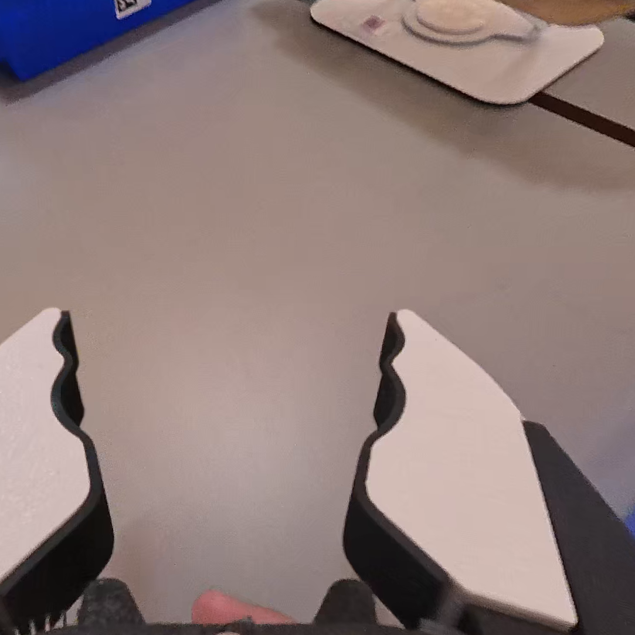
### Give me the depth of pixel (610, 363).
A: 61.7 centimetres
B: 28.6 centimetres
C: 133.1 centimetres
B

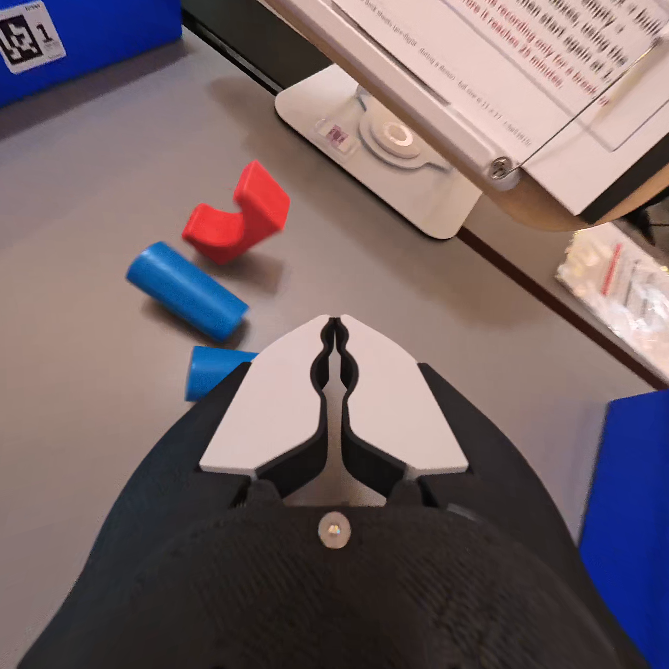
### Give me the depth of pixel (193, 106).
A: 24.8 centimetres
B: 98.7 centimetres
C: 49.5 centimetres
A

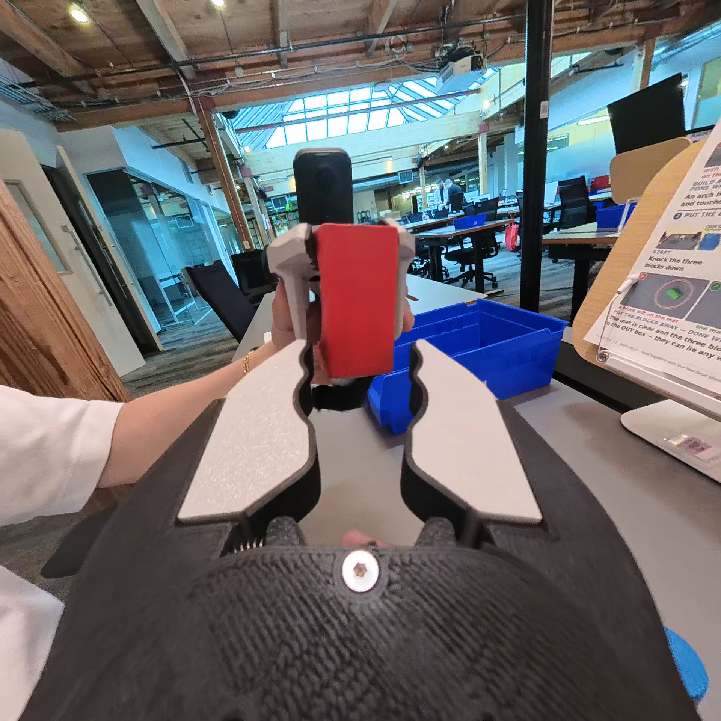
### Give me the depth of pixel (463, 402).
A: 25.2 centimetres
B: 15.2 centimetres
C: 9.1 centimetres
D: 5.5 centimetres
C

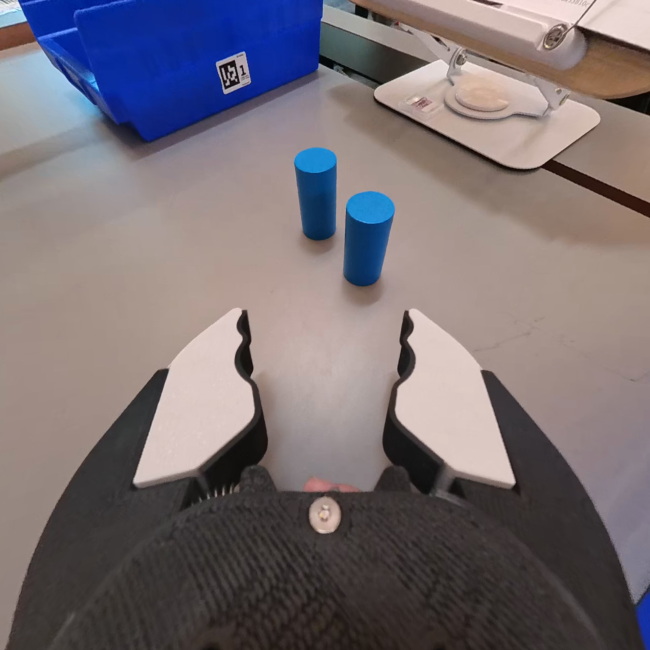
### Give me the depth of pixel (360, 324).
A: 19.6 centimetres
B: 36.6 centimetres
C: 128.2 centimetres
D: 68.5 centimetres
A

